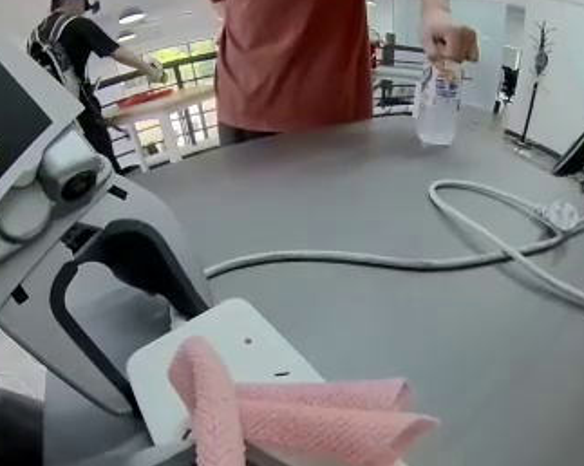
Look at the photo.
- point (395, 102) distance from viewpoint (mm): 4309
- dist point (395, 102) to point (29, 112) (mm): 5000
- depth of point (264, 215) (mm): 308
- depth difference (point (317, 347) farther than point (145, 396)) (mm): 62
